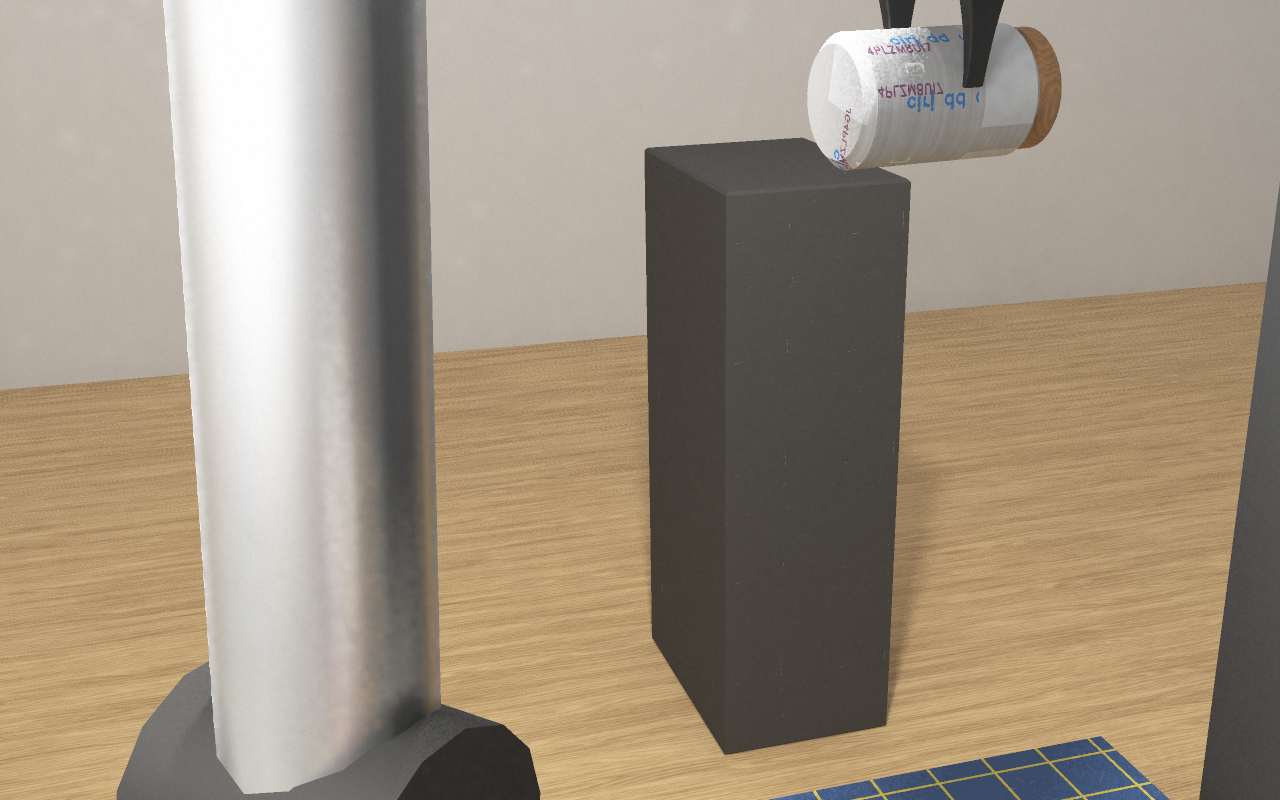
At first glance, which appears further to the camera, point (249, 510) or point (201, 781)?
point (201, 781)

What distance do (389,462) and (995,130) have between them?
0.520 metres

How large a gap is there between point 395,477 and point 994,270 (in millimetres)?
3757

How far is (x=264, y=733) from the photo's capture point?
0.431 m

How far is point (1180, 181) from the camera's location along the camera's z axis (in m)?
4.054

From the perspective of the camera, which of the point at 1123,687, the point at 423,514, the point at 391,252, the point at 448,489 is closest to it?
the point at 391,252

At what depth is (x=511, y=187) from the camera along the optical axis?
361.7 cm

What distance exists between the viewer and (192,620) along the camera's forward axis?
2.355 m

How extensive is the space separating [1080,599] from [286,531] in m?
2.146

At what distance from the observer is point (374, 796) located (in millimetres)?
424

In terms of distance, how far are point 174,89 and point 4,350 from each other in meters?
3.366

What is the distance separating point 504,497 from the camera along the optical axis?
281.3 cm

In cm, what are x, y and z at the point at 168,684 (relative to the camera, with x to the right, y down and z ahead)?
(-70.5, 42.5, 216.4)

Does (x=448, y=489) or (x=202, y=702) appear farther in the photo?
(x=448, y=489)

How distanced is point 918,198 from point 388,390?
3.608m

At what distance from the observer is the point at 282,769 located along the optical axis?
43.2cm

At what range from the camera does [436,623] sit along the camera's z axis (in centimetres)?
45.8

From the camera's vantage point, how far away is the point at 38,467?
3.003 metres

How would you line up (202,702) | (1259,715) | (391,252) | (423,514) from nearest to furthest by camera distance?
1. (391,252)
2. (423,514)
3. (202,702)
4. (1259,715)

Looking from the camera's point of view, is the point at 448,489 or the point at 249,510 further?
the point at 448,489

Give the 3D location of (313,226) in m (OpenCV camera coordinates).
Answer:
(-0.087, -0.047, 0.388)

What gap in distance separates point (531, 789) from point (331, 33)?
254mm

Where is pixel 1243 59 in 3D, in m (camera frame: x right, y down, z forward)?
(1.658, -0.935, 3.978)
